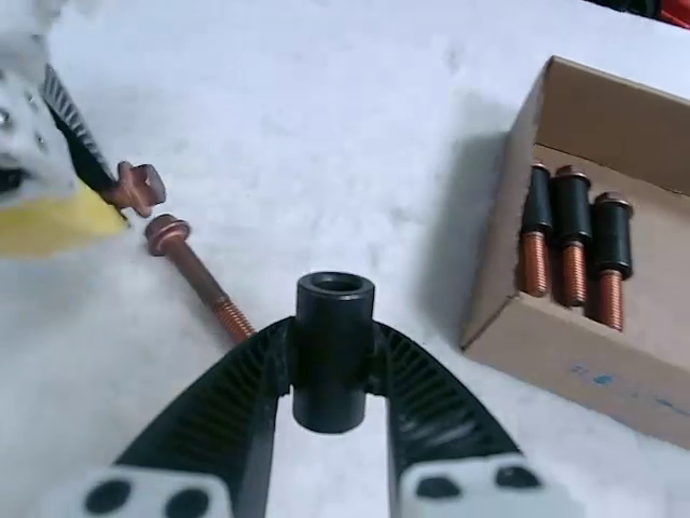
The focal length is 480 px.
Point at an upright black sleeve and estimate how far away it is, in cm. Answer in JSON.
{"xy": [334, 324], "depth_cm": 11.7}
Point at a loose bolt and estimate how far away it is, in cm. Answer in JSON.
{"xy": [197, 272], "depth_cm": 19.9}
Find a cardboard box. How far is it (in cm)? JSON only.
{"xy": [518, 324], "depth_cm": 17.0}
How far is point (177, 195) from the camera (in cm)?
22.7
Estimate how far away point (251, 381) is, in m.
0.104
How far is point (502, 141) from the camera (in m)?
0.275
